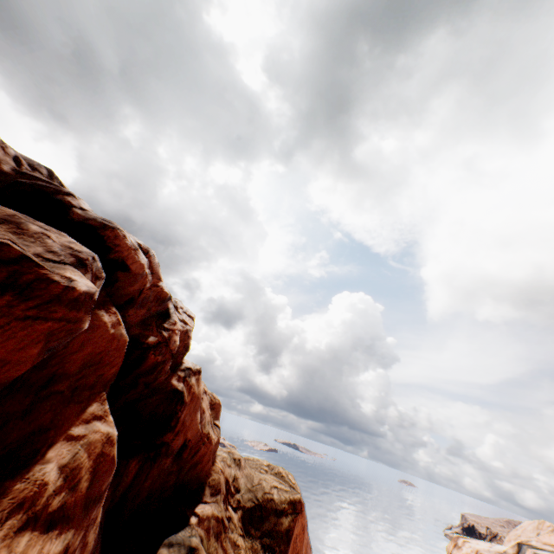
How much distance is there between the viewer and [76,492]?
6.36 m

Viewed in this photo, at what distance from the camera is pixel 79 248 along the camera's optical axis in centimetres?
682

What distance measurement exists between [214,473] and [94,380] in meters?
11.6

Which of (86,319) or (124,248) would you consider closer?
(86,319)

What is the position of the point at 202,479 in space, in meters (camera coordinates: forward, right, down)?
(15.43, -4.12, 11.31)

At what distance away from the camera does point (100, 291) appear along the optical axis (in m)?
8.20

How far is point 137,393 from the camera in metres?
11.7

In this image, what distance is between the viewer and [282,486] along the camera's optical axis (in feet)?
69.3

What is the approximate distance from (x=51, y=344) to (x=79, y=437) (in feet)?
9.84

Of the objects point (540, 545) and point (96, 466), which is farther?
point (540, 545)

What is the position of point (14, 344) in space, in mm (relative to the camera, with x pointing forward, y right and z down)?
(4695, -4453, 1137)

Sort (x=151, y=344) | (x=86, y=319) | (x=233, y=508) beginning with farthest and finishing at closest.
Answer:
(x=233, y=508) > (x=151, y=344) > (x=86, y=319)

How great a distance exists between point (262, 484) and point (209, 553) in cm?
745

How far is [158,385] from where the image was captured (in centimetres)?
1234

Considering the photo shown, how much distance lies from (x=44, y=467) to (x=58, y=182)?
30.8 ft

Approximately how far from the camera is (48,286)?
197 inches

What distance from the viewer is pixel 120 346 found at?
8.66 metres

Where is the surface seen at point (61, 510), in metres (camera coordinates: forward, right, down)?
(5.88, -4.57, 4.95)

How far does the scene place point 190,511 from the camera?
1291cm

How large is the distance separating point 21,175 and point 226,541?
17652 mm

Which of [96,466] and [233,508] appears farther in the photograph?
[233,508]

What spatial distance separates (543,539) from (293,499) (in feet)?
69.1

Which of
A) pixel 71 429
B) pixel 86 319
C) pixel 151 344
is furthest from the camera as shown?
pixel 151 344
